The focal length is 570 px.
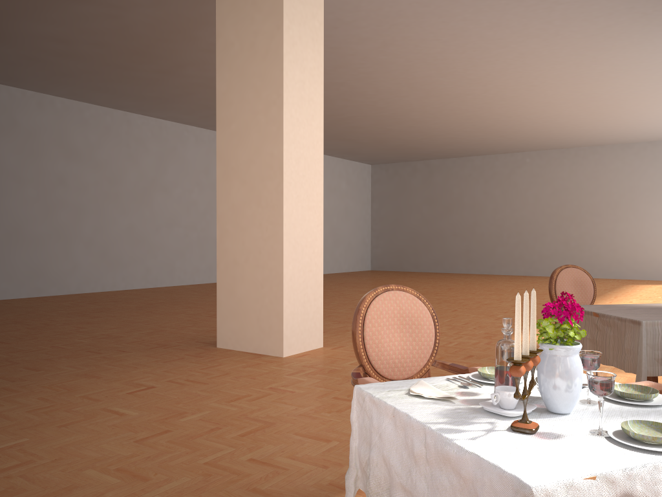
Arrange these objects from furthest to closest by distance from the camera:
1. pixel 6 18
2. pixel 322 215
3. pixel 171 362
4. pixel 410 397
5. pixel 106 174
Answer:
1. pixel 106 174
2. pixel 6 18
3. pixel 322 215
4. pixel 171 362
5. pixel 410 397

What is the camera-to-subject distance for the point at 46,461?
2881mm

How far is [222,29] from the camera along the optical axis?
19.2 feet

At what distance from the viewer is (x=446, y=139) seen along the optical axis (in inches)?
641

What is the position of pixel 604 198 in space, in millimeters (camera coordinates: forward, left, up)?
(17225, -8207, 1696)

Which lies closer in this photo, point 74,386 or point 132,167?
point 74,386

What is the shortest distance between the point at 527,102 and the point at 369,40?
16.7ft

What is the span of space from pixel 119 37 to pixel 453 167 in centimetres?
1383

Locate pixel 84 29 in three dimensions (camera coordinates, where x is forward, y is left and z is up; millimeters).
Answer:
(7855, 3380, 3094)

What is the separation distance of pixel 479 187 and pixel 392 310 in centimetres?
1792

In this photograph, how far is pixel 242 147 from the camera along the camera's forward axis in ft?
18.8

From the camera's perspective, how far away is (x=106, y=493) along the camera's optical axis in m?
2.52

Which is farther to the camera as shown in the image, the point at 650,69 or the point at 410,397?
the point at 650,69

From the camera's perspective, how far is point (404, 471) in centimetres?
144

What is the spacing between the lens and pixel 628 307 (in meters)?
3.80

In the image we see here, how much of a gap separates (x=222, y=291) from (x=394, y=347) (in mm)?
3868

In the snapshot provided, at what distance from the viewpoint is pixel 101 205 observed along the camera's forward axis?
40.6ft

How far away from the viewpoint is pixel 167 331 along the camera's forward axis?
23.0 feet

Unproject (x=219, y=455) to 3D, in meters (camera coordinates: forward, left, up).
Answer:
(2.96, 0.58, -1.03)

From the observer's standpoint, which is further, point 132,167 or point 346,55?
point 132,167

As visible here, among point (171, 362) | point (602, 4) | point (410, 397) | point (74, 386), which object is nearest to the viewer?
point (410, 397)

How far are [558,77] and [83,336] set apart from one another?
875cm

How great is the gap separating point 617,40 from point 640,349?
22.0ft
